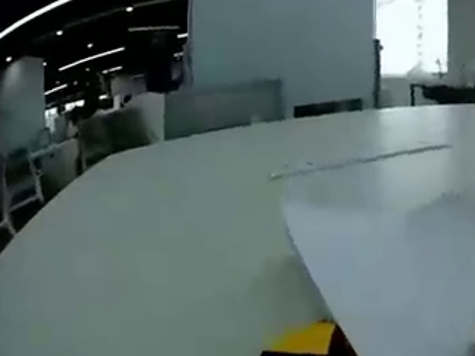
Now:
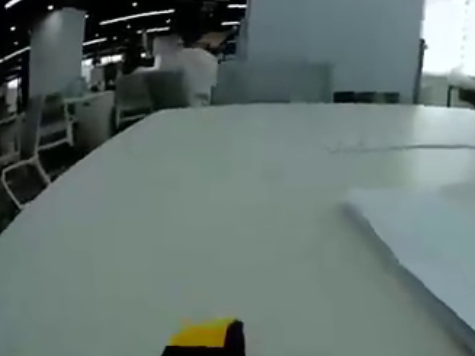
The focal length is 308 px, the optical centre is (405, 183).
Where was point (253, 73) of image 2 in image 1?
[200, 100]
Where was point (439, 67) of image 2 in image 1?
[397, 69]
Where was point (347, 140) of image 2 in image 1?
[296, 160]
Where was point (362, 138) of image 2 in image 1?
[313, 156]
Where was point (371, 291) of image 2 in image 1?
out of view
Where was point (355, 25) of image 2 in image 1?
[303, 34]
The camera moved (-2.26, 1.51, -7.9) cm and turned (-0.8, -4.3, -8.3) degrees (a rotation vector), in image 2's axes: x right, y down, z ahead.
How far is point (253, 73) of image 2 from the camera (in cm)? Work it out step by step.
Match in image 1: (200, 100)
Lens distortion: too large to triangulate
Estimated depth ≈ 96.3 cm
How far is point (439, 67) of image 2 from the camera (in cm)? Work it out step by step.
Match in image 1: (397, 69)
Lens distortion: too large to triangulate
Estimated depth ≈ 395.5 cm
